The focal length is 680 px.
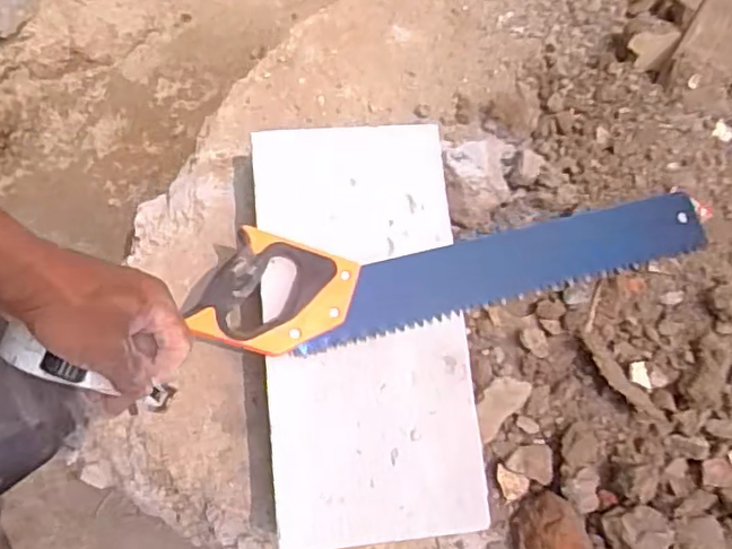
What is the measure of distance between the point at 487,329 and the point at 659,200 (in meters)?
0.231

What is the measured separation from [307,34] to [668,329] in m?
0.534

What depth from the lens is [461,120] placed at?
0.828 meters

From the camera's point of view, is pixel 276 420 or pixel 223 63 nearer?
pixel 276 420

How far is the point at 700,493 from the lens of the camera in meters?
0.681

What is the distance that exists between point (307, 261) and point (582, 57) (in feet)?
1.499

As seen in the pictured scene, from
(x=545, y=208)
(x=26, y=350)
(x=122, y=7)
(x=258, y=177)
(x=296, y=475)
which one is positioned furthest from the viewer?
(x=122, y=7)

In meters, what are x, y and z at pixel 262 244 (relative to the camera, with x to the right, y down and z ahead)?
(-0.097, -0.028, 0.643)

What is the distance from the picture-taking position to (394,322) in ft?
2.168

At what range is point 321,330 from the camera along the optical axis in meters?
0.636

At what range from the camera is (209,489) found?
721 millimetres

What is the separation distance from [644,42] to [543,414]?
45.1 centimetres

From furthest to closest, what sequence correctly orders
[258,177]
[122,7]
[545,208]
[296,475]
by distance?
1. [122,7]
2. [545,208]
3. [258,177]
4. [296,475]

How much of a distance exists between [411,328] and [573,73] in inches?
15.82

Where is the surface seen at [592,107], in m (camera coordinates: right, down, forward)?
(0.269, -0.198, 0.811)

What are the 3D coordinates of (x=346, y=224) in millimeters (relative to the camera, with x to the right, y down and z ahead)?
(-20, -50, 686)

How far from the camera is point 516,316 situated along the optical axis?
2.418 ft

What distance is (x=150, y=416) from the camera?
0.740 m

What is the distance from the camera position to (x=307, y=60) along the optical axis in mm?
820

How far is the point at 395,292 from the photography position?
666mm

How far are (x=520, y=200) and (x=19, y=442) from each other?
1.856 feet

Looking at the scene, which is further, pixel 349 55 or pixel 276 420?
pixel 349 55

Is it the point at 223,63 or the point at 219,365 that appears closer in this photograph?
the point at 219,365
